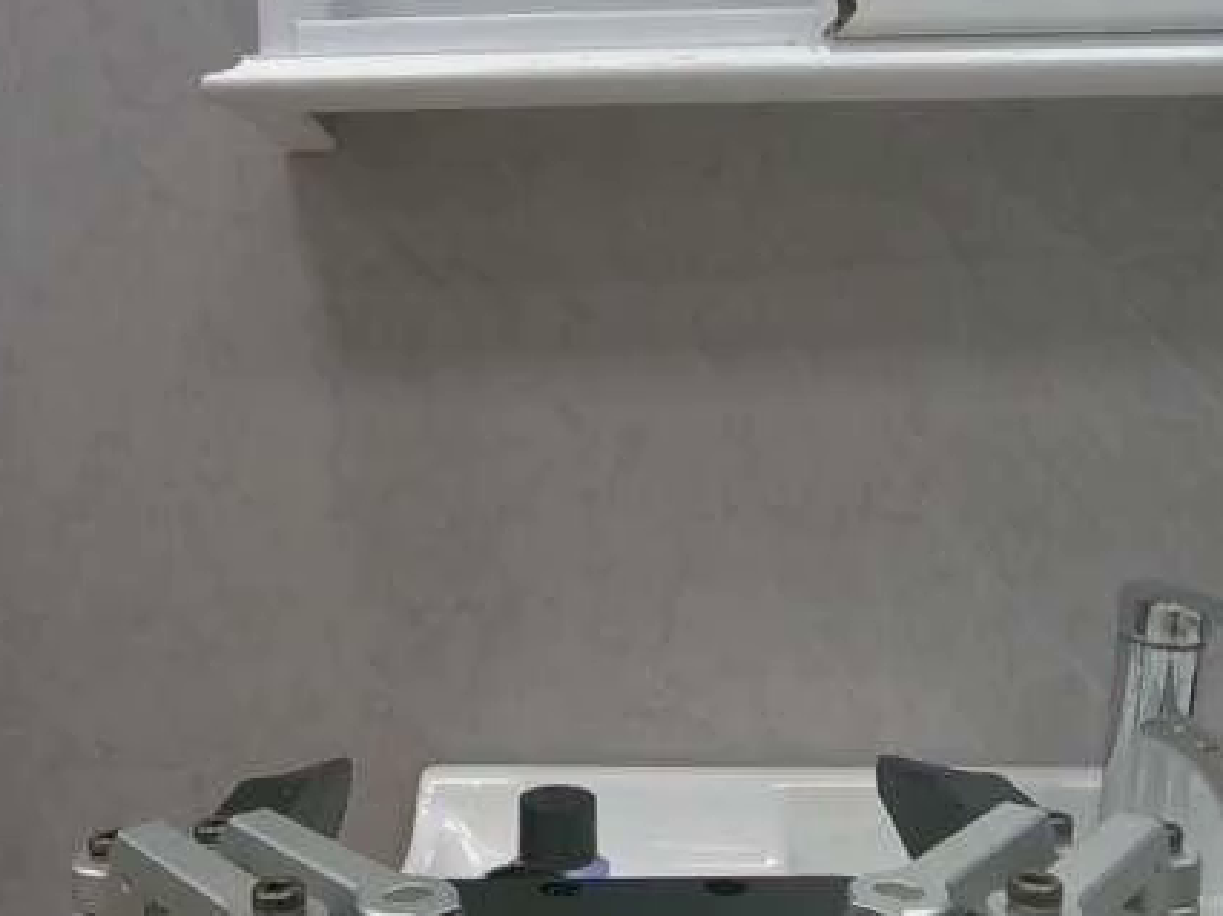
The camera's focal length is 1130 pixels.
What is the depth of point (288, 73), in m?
0.528
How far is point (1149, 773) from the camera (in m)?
0.579
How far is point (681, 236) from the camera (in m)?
0.646
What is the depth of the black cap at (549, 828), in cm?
48.9
